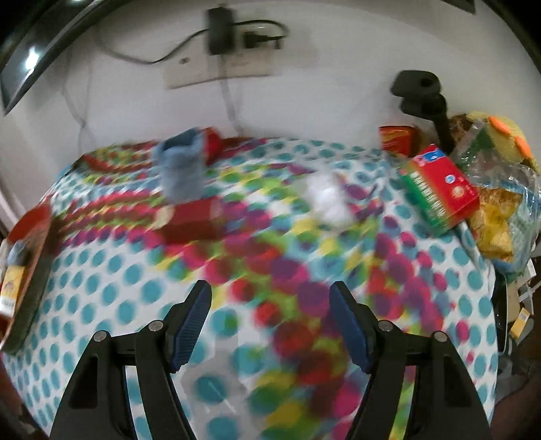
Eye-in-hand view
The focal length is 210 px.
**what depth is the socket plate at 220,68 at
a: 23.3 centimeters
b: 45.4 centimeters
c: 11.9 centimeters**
a

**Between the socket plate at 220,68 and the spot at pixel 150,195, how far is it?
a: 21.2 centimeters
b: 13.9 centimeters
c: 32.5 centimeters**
a

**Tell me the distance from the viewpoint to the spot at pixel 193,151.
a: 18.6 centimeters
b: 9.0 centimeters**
a

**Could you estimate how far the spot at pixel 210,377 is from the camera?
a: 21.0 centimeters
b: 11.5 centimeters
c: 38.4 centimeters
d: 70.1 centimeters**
b

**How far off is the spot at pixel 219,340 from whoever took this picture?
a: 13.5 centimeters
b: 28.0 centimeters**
a

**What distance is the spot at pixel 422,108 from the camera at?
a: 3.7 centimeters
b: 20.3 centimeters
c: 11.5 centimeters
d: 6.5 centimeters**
b

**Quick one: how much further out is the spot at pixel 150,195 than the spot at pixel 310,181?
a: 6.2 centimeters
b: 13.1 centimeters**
a

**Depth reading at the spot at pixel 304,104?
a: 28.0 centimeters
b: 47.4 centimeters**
a

